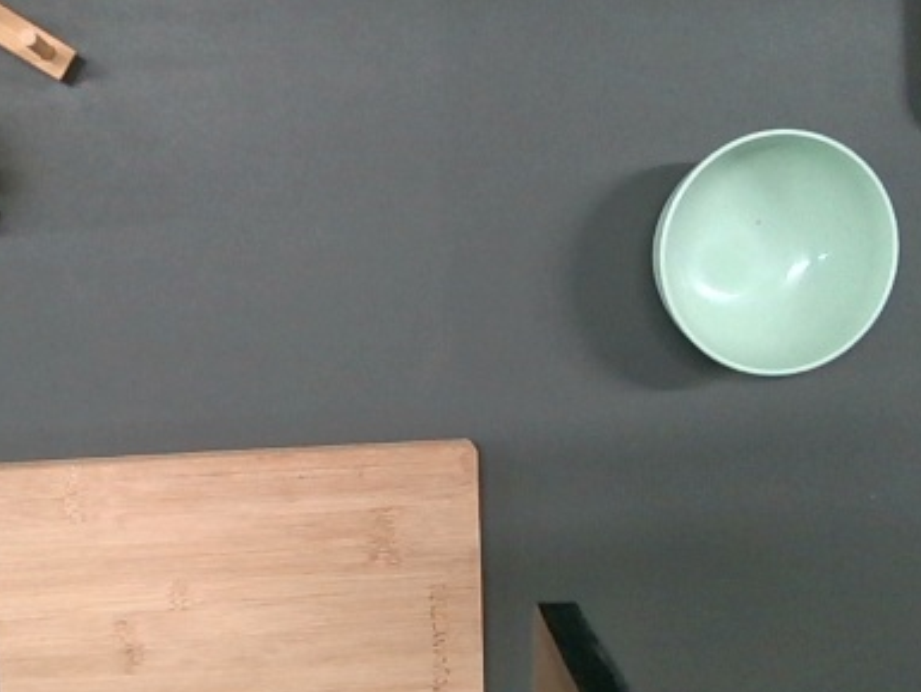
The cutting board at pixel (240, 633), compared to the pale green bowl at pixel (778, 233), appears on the left side in the image.
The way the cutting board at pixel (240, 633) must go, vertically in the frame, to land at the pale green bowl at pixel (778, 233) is up.
